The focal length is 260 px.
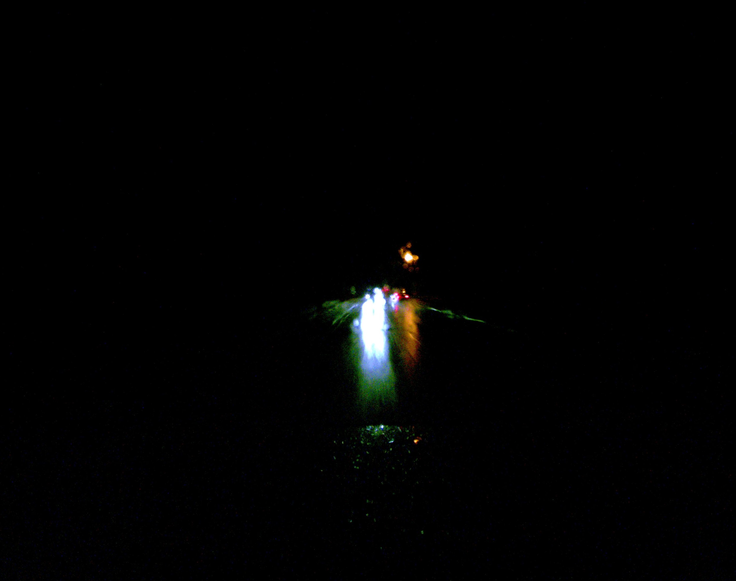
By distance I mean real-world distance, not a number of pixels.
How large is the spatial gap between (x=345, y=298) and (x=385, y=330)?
2762 cm

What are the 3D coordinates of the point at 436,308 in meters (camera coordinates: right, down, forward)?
(5.15, 1.16, 19.98)

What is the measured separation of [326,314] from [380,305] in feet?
31.8

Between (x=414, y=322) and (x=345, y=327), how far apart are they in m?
3.44

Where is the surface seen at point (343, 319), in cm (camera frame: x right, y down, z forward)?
(-149, 153, 1497)

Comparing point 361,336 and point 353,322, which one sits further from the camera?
point 353,322

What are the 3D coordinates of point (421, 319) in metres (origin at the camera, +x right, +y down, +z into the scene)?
(2.84, 1.44, 14.05)

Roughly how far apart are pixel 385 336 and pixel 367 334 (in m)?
1.08

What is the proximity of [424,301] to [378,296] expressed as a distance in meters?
12.0

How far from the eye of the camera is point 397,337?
9188mm

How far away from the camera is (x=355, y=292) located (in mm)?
54673

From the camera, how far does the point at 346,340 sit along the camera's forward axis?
9.13 metres

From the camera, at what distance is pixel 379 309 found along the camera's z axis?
22.5m

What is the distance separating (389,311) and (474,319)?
7718 millimetres

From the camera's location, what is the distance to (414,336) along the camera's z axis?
363 inches

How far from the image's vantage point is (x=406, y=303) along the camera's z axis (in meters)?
25.0

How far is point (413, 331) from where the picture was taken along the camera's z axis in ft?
33.4

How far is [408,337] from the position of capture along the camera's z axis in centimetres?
917

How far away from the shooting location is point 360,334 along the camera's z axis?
33.1ft
